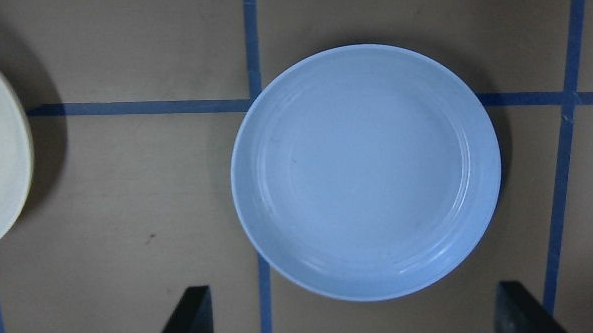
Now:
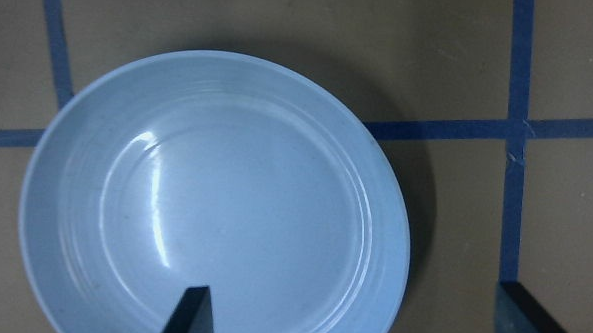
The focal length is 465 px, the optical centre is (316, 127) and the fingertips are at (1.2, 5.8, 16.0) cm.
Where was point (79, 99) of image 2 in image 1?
[274, 78]
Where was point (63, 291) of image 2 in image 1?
[252, 213]
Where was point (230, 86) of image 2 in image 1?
[375, 68]
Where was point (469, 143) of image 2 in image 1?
[535, 108]
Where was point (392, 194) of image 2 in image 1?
[488, 142]
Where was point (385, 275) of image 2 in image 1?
[478, 201]
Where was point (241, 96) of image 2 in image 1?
[382, 75]
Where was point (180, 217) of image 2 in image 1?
[332, 161]
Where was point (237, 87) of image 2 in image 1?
[380, 69]
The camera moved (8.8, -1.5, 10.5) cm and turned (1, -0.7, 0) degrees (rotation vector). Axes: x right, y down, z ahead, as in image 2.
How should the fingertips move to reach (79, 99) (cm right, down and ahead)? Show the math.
Same point in image 1: (274, 78)
Lens distortion: small
Without the rotation = (274, 78) rotated by (-1, 0.7, 0) degrees = (280, 86)
Disparity in x = 280 − 79 = 201 px
Pixels from centre = 280 − 316 = -36 px
Depth = (focal length × move right − pixels from centre × move ahead) / disparity = (465 × 8.8 − (-36) × 10.5) / 201 = (4092 − (-378)) / 201 = 4470 / 201 = 22.2 cm
Right of the camera = (x − centre x) × depth / focal length = (79 − 316) × 22.2 / 465 = -11.3 cm
Down from the camera = (y − centre y) × depth / focal length = (99 − 127) × 22.2 / 465 = -1.3 cm
Offset = (right, down, depth) − fingertips = (-11.3, -1.3, 22.2) − (1.2, 5.8, 16.0) = (-12.5, -7.1, 6.2) cm
Between the fingers? no
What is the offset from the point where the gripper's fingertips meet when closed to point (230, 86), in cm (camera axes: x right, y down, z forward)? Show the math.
Same point in image 1: (375, 68)
Lens distortion: small
Without the rotation = (375, 68) rotated by (-1, 0.7, 0) degrees = (381, 76)
Disparity in x = 381 − 230 = 151 px
Pixels from centre = 381 − 316 = 65 px
Depth = (focal length × move right − pixels from centre × move ahead) / disparity = (465 × 8.8 − 65 × 10.5) / 151 = (4092 − 682.5) / 151 = 3409.5 / 151 = 22.6 cm
Right of the camera = (x − centre x) × depth / focal length = (230 − 316) × 22.6 / 465 = -4.2 cm
Down from the camera = (y − centre y) × depth / focal length = (86 − 127) × 22.6 / 465 = -2.0 cm
Offset = (right, down, depth) − fingertips = (-4.2, -2.0, 22.6) − (1.2, 5.8, 16.0) = (-5.4, -7.8, 6.6) cm
Between the fingers? no
